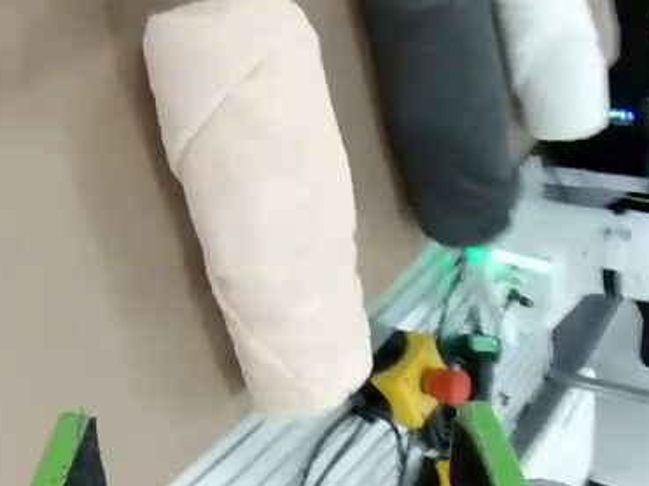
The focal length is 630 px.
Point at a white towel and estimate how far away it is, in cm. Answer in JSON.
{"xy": [235, 62], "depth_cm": 25.3}
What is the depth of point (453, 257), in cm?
77.3
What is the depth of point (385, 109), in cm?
40.9
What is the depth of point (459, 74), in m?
0.37
